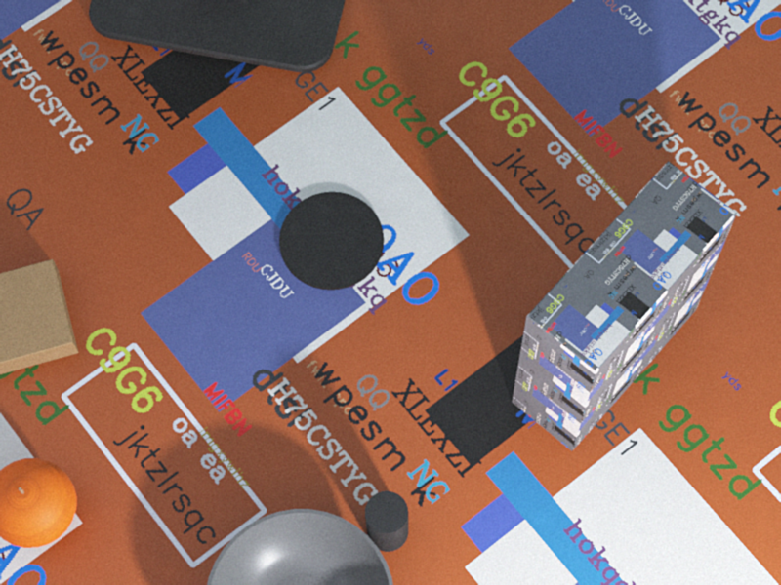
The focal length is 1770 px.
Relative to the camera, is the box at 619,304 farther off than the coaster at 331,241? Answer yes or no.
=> No.
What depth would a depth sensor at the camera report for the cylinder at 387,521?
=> 1.34m.
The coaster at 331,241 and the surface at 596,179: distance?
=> 0.23m.
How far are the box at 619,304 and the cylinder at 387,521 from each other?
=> 0.25m.
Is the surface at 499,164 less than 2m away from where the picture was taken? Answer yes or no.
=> Yes.
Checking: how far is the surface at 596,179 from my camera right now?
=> 1.51m.
